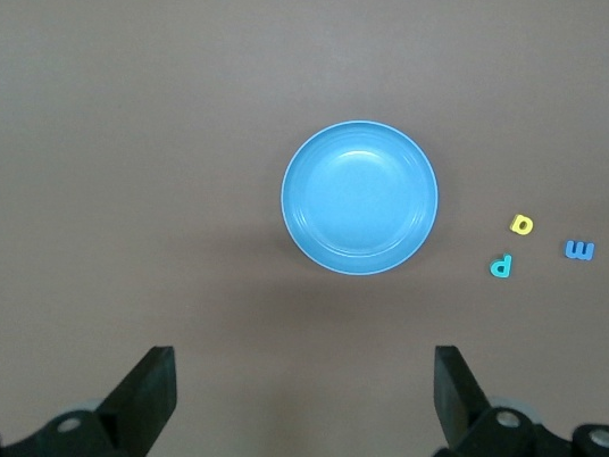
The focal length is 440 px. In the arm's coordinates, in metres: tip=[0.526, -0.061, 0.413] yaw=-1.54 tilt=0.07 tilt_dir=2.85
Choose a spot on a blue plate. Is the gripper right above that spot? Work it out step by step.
Blue plate: at (359, 183)
Where the gripper would land: (333, 187)
Error right in the picture ~ 0.034 m
Error up in the picture ~ 0.005 m
Picture right, in the arm's axes = (cos(yaw), sin(yaw)) = (cos(-1.54), sin(-1.54)) = (0.031, -1.000)
Picture up, in the arm's axes = (-sin(yaw), cos(yaw)) = (1.000, 0.031)
Move = error right * picture right + error up * picture up = 0.034 * (0.031, -1.000) + 0.005 * (1.000, 0.031) = (0.006, -0.034) m
New position = tip + move = (0.526, -0.061) + (0.006, -0.034) = (0.532, -0.095) m
Distance to move = sqrt(0.006**2 + (-0.034)**2) = 0.035 m
Lined up (within 0.02 m)? 0.035 >= 0.02, so no
